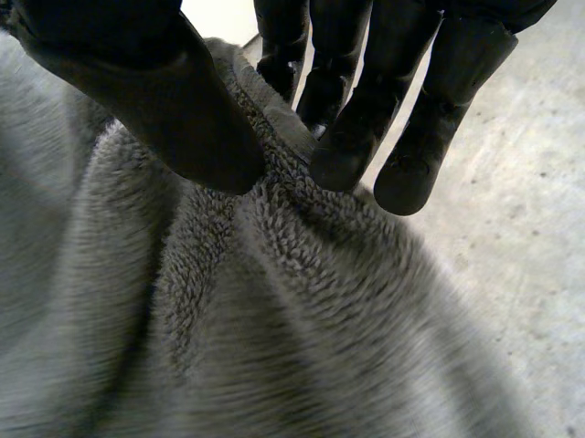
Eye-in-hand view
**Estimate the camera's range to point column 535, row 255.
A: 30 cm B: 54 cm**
B

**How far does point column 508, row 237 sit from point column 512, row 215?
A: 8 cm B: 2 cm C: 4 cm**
C

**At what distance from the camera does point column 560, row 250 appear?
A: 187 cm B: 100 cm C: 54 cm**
C

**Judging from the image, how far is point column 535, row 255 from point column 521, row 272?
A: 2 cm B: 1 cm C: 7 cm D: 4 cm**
D

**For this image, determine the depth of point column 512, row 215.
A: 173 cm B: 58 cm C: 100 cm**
B

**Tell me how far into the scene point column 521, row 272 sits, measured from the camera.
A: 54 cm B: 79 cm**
A

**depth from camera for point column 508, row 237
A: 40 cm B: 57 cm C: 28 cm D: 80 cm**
B

